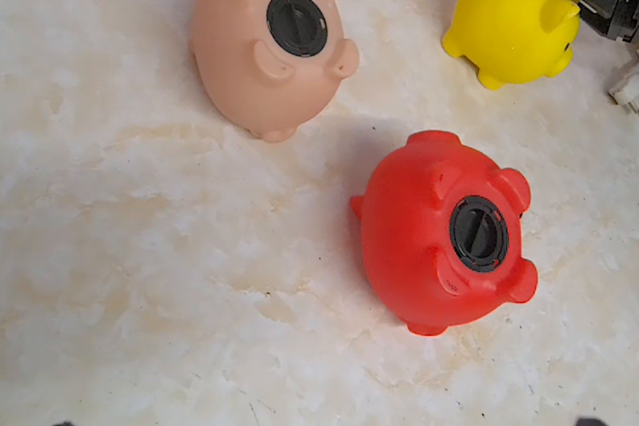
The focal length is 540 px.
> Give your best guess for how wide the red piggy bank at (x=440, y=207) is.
Probably around 113 mm.
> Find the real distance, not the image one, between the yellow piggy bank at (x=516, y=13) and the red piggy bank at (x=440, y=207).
They're about 227 mm apart.
